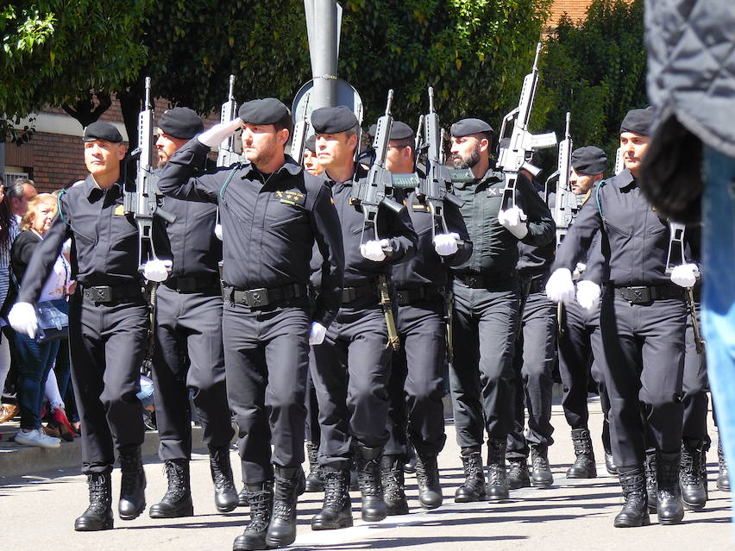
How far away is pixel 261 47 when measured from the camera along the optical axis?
3520cm

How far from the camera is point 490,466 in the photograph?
17.0 meters

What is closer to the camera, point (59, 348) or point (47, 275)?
point (47, 275)

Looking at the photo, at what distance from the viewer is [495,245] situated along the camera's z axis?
1749cm

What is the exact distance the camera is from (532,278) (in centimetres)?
1965

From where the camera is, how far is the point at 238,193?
44.8 feet

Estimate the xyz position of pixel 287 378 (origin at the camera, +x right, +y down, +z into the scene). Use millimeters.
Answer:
(-361, 469, 12925)

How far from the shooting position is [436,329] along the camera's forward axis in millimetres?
16206

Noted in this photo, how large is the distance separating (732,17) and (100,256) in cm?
1097

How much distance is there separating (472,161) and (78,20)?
376 inches

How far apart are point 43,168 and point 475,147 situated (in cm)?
2443

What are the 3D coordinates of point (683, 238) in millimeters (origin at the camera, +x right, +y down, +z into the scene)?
(1588, -186, 14334)

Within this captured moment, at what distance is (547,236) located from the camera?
1766 cm

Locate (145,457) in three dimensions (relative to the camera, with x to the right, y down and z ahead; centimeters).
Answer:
(-173, 142, 2219)

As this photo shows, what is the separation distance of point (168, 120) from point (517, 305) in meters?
2.60

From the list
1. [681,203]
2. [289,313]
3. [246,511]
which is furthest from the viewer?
[246,511]

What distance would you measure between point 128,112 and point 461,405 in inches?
763

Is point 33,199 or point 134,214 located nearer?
point 134,214

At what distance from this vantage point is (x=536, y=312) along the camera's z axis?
1937 centimetres

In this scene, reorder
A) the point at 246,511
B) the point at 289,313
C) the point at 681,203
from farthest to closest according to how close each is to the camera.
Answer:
the point at 246,511
the point at 289,313
the point at 681,203

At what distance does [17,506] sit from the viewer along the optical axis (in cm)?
1652

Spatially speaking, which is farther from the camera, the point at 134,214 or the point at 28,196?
the point at 28,196

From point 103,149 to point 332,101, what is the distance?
7955mm
